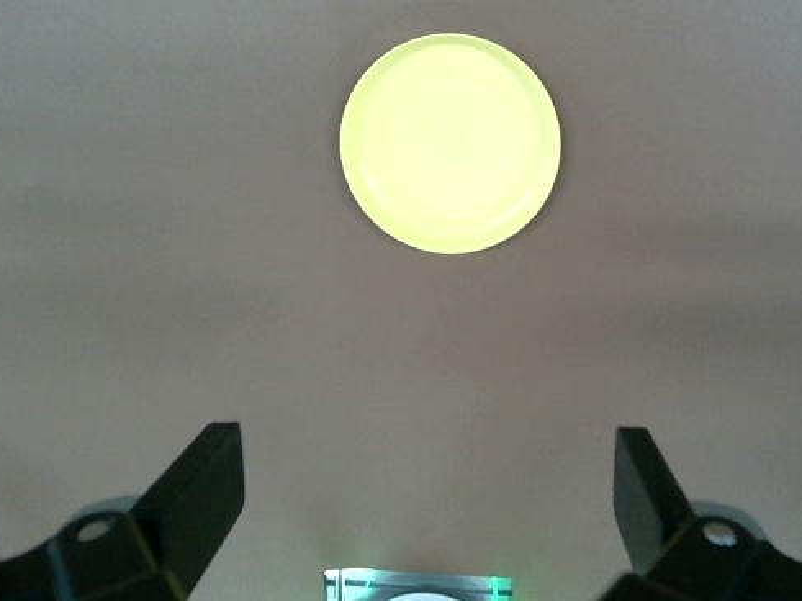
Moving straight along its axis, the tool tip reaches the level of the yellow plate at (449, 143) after 15in.
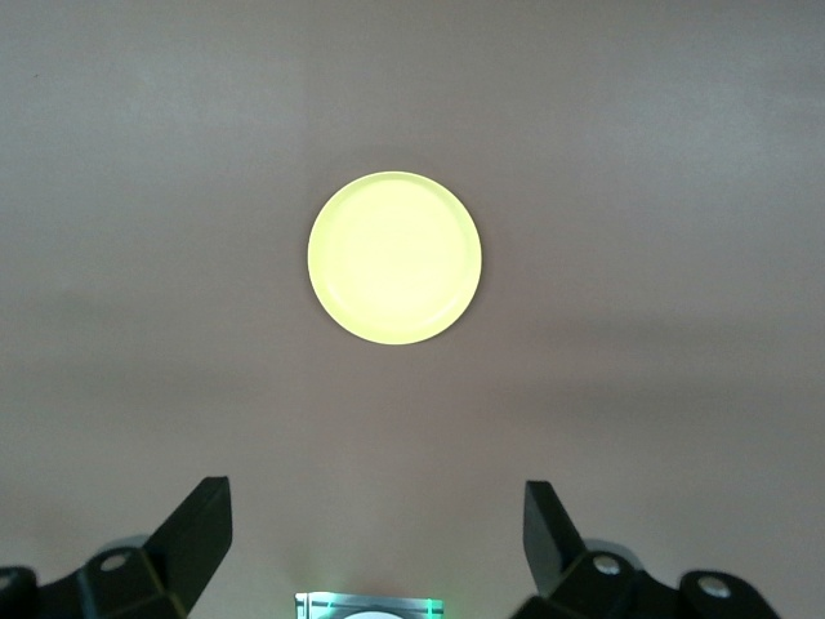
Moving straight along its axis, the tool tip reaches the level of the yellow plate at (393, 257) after 15in.
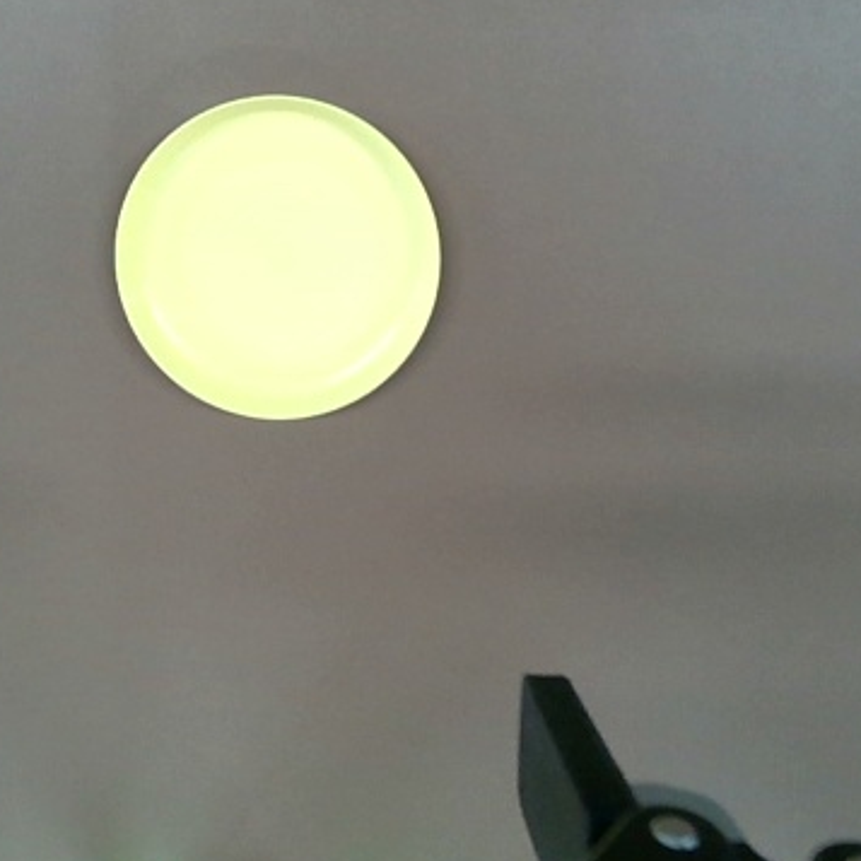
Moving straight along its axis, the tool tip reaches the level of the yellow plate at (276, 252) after 15in.
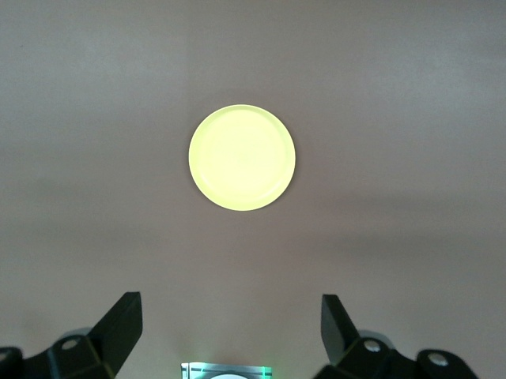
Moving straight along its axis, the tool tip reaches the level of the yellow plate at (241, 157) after 15in.
